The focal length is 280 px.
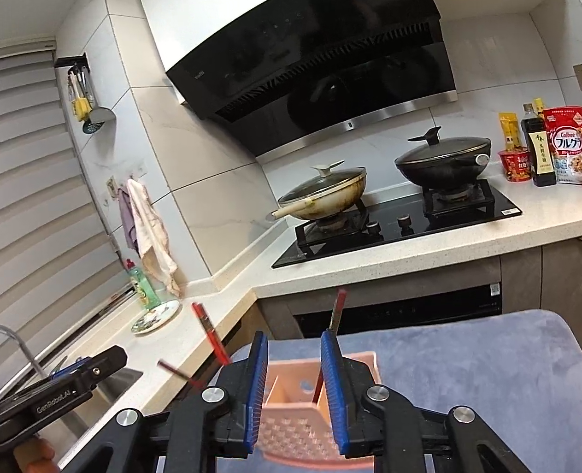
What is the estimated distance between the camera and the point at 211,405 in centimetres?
6.8

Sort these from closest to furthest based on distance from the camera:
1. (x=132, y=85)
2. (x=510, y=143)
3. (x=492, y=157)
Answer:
(x=132, y=85), (x=510, y=143), (x=492, y=157)

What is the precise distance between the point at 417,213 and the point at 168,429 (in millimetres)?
891

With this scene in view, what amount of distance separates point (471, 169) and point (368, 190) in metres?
0.546

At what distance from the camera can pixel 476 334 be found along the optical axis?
14.86 inches

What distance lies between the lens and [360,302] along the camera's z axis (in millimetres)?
716

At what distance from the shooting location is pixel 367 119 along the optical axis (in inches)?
39.95

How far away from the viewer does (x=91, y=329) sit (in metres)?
0.855

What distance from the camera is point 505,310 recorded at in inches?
22.14

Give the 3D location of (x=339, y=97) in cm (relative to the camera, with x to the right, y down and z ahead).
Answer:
(17.7, -51.8, 96.3)

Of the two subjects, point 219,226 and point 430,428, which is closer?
point 430,428

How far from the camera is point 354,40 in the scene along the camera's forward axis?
0.691m

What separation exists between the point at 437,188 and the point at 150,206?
905 mm

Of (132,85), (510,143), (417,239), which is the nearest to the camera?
(417,239)

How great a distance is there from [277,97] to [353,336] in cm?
87.3

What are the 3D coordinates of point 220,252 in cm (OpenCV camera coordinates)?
(-23.9, 5.2, 95.6)

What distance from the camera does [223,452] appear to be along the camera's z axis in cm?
5.9

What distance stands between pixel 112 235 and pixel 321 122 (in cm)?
96.9

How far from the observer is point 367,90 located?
3.012ft

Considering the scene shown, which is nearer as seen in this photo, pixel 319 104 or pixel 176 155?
pixel 176 155

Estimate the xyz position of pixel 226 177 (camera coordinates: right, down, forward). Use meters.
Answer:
(-0.251, -0.233, 1.079)

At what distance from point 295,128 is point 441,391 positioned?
103.4 centimetres
